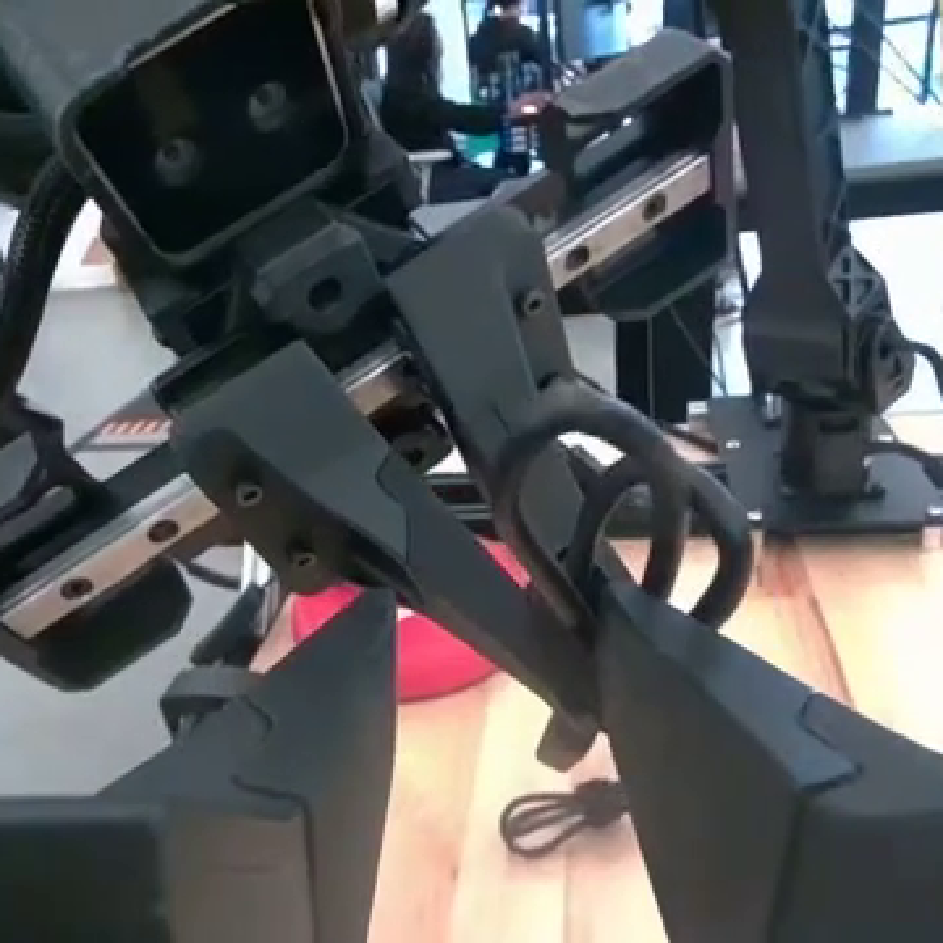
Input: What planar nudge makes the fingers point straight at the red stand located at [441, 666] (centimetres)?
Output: Left by 0 centimetres, then down by 20 centimetres.
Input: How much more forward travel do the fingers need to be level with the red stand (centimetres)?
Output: 30 centimetres.
